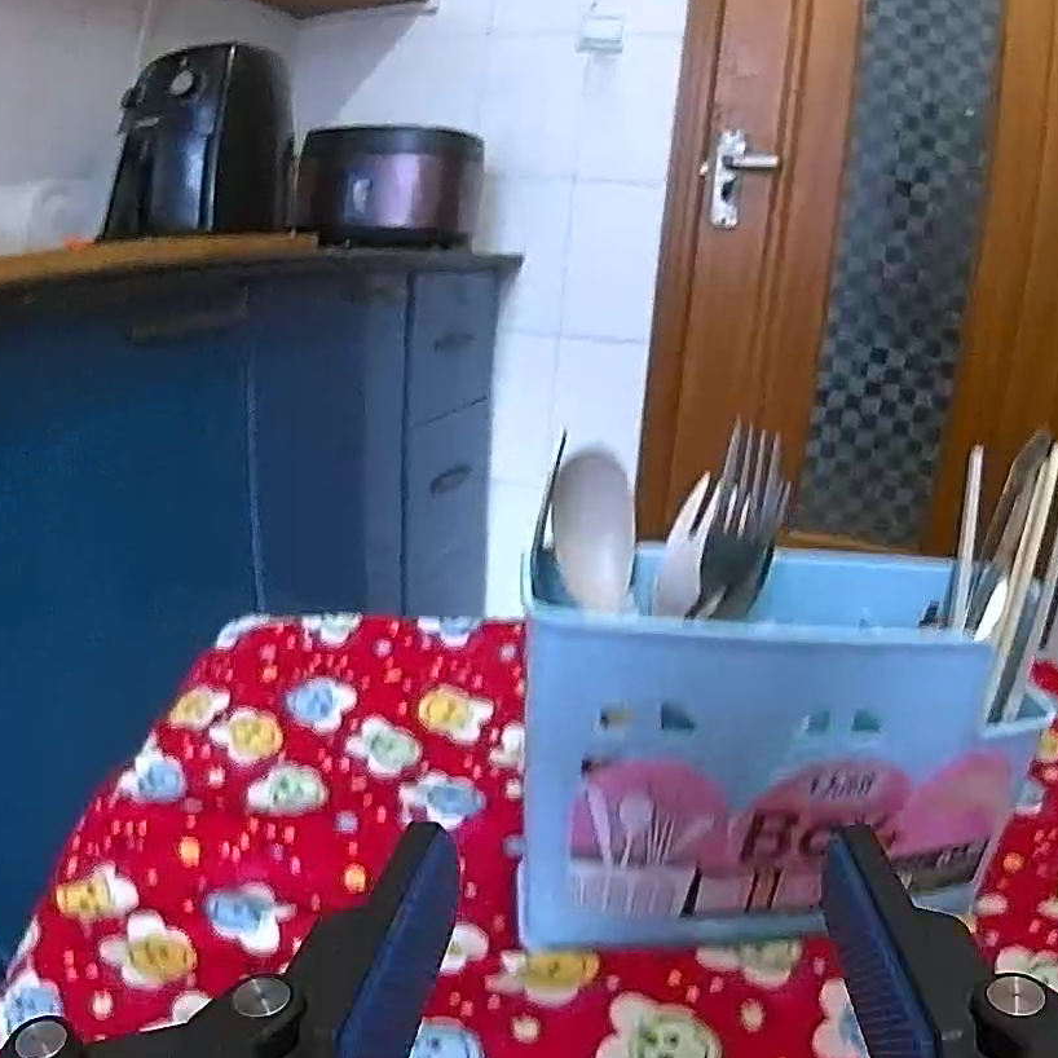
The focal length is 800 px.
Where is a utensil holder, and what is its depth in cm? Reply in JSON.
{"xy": [696, 759], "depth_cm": 24.0}
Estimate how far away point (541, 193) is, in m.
1.288
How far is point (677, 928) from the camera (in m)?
0.273
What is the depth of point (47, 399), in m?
0.439
